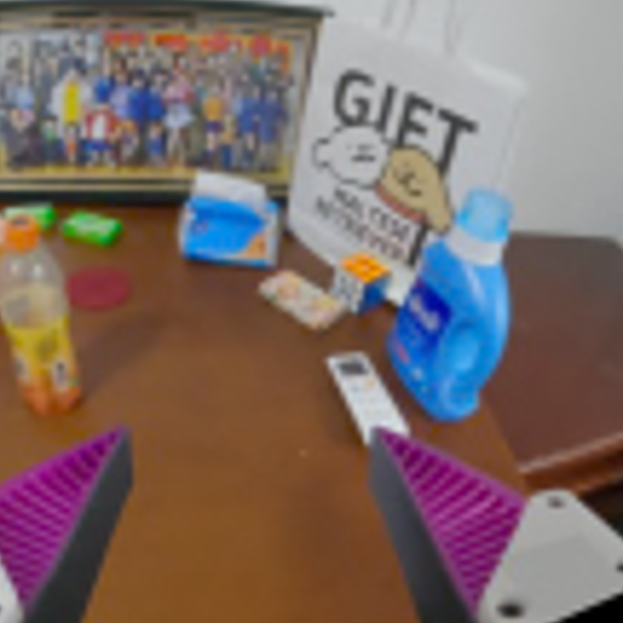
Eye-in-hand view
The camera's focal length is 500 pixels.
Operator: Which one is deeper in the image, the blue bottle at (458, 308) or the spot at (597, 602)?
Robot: The blue bottle at (458, 308), it's more distant.
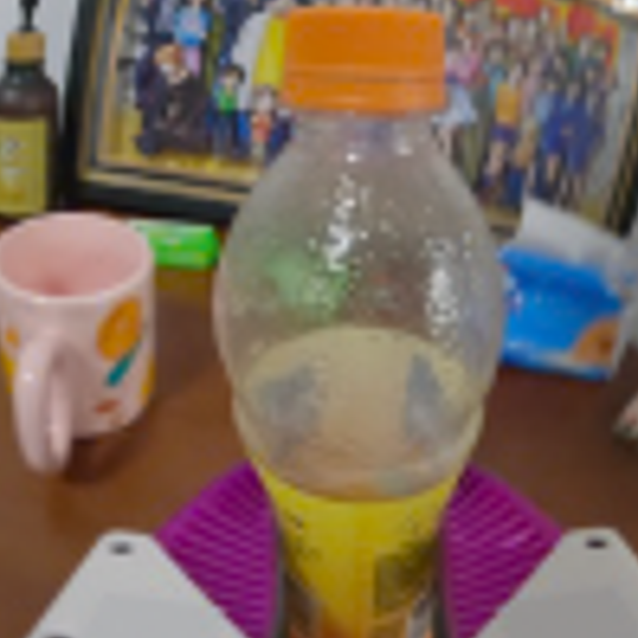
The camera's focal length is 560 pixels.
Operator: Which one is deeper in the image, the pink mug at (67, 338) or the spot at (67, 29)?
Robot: The spot at (67, 29), it's more distant.
